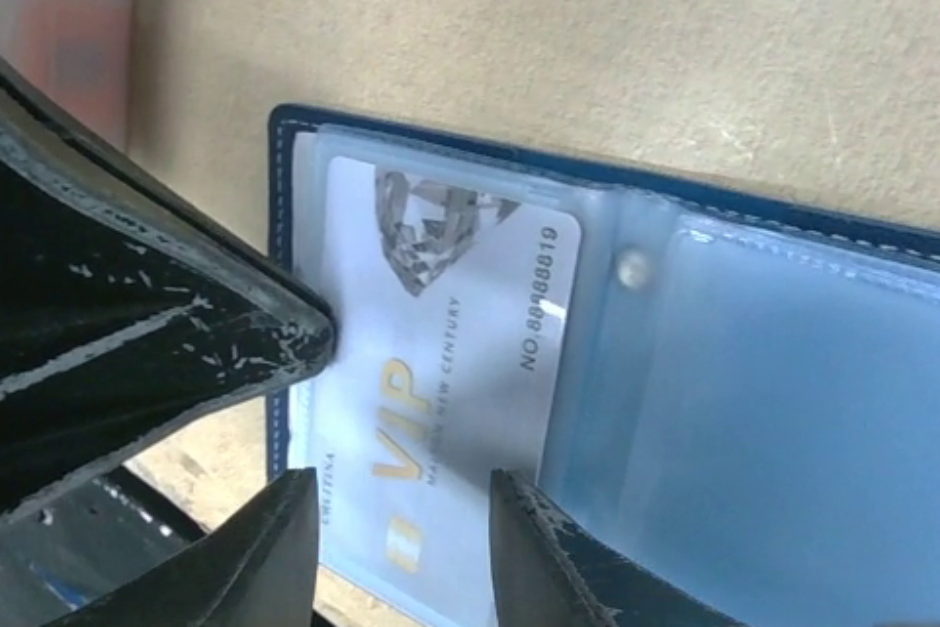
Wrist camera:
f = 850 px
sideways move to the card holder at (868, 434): right 66 millimeters
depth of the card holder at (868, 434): 117 millimeters
